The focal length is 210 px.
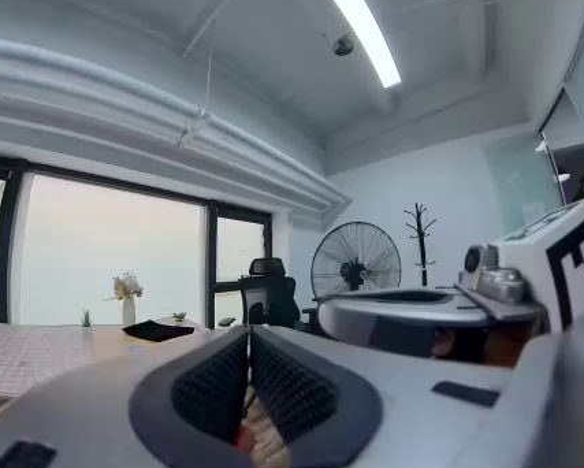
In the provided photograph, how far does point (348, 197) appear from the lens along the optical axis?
300.2cm

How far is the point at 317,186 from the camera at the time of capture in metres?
2.49

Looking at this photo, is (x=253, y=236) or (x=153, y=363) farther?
(x=253, y=236)

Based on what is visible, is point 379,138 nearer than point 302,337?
No

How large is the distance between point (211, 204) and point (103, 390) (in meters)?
2.12

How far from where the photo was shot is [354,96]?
2596 mm

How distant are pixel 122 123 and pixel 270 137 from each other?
1740 millimetres

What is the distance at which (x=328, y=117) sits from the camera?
9.955 ft

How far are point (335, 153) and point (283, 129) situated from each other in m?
1.09

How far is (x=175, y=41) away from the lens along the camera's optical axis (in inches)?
52.34

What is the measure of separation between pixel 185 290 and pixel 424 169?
10.490 feet

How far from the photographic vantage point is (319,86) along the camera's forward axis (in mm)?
2396

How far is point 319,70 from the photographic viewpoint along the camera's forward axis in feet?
6.94

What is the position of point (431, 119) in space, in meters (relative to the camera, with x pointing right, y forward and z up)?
(2.025, 2.503, 1.546)

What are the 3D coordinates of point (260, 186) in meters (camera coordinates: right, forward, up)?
(-0.339, 2.225, 0.525)

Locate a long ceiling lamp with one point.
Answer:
(365,32)

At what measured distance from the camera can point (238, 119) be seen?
1975 millimetres

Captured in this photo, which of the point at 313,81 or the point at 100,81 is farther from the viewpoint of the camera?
the point at 313,81
